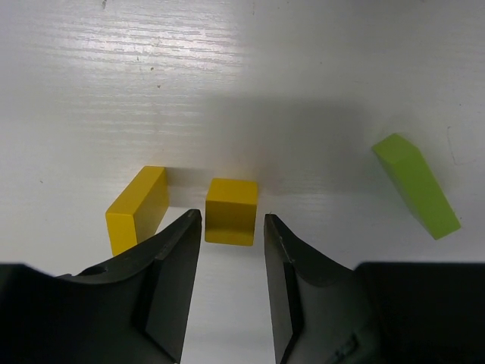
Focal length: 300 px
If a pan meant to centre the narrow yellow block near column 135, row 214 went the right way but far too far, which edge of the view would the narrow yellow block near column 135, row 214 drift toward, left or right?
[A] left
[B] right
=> [B] right
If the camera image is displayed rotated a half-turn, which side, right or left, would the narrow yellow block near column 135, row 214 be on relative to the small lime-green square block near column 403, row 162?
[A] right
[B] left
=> [A] right
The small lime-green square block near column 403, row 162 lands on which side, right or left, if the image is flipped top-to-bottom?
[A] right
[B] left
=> [A] right
